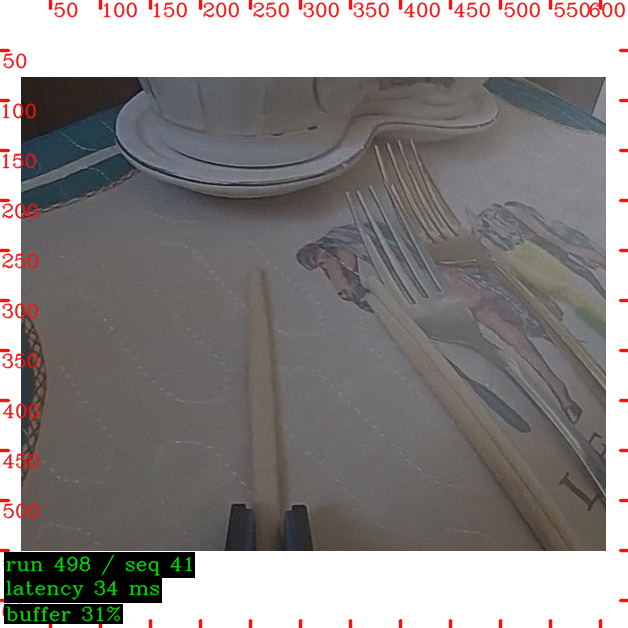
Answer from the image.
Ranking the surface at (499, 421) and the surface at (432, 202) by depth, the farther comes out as the surface at (432, 202).
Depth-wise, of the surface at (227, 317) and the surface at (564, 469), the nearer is the surface at (564, 469).
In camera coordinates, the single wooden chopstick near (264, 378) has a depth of 6.0 inches.
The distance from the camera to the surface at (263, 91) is 6.5 inches.
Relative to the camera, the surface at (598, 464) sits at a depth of 5.8 inches.
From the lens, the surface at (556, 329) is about 7.1 inches away.
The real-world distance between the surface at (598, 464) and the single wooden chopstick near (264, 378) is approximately 4.1 inches.
